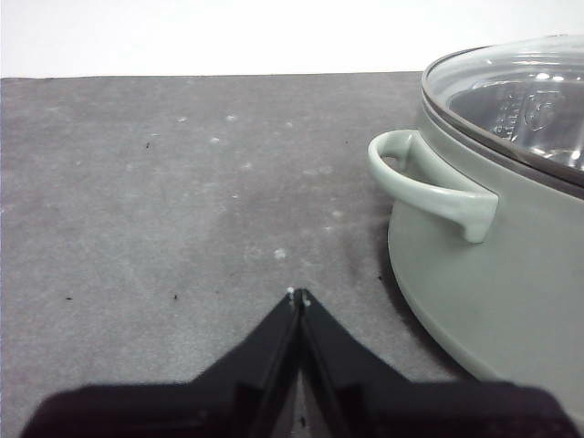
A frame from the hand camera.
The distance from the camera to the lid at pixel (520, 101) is thirty centimetres.
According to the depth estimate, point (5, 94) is sixty-four centimetres from the camera.
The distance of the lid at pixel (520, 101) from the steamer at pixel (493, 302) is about eighteen centimetres.
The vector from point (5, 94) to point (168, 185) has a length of forty-two centimetres.
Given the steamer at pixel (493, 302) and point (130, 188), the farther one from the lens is point (130, 188).
